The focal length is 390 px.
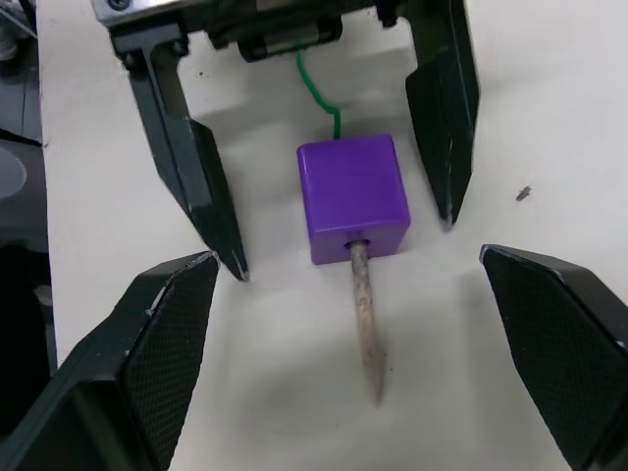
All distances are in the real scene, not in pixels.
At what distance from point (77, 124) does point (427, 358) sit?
15.4 cm

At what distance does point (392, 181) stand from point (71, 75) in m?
0.14

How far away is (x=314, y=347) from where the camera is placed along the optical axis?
115 mm

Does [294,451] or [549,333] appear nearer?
[549,333]

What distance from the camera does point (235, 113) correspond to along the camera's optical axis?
145mm

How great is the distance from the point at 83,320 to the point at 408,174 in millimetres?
116

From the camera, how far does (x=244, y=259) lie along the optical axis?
11.8cm

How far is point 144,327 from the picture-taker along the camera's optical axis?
0.06 meters

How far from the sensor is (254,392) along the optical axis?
0.11m

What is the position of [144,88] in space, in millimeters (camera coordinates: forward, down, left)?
(103, -39, 46)

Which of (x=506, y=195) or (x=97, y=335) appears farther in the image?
(x=506, y=195)

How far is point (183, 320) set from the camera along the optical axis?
0.250 ft

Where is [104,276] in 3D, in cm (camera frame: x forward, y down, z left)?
(12.4, 1.4, 6.8)

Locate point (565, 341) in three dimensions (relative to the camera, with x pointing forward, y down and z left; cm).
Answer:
(6.9, 2.0, -4.5)

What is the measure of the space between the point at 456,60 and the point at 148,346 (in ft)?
0.35

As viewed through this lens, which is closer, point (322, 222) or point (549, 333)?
point (549, 333)

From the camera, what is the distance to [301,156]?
0.11 m

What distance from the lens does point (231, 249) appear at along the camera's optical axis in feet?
0.37

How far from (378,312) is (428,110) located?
0.213 ft

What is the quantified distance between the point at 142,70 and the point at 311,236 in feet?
0.21

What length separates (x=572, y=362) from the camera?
0.222ft
